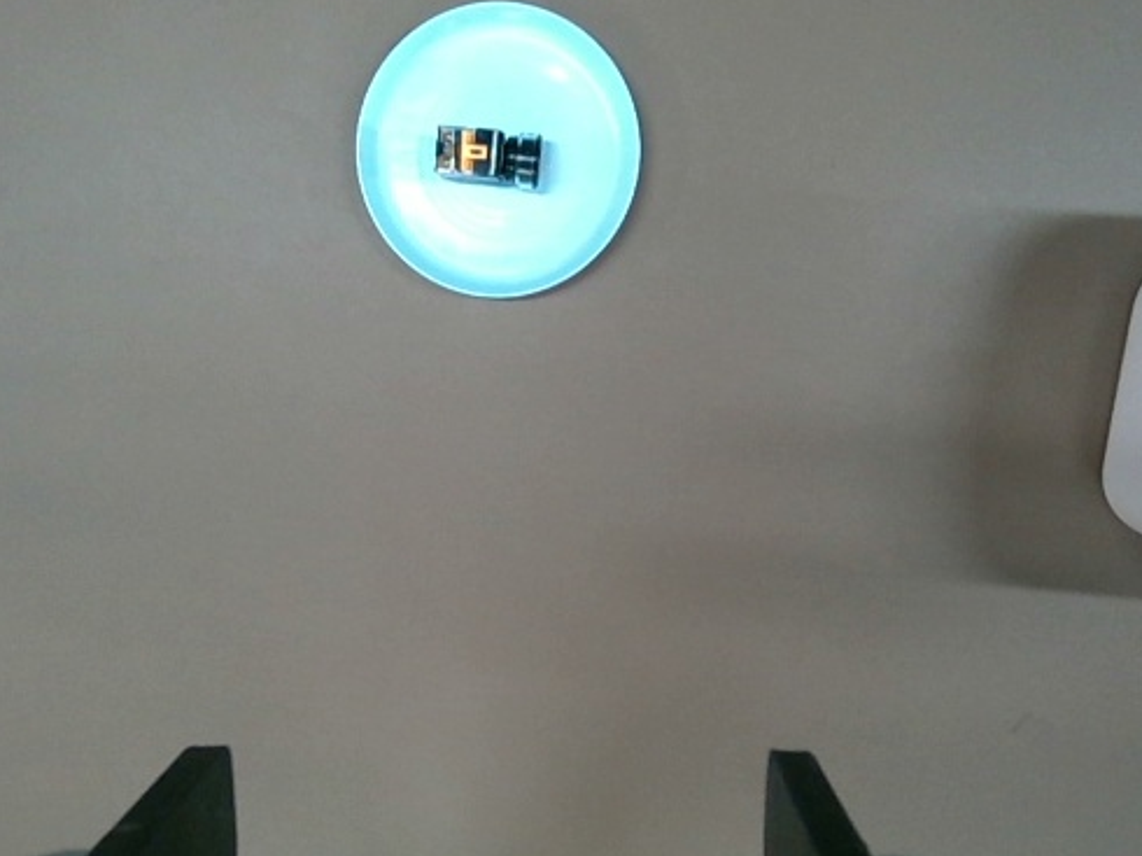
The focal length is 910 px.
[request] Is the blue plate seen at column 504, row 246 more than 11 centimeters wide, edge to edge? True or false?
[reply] True.
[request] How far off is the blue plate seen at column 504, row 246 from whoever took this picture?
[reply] 61 centimeters.
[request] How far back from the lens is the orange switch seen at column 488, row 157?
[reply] 57 centimeters.
